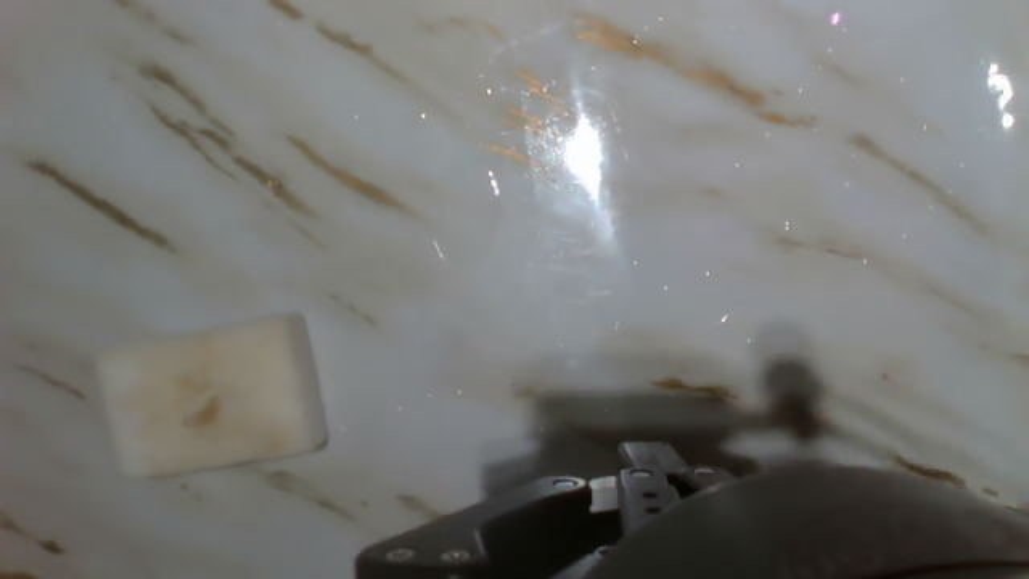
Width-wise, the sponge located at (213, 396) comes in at 6.6 cm.
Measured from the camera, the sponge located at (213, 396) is 35.9 cm away.
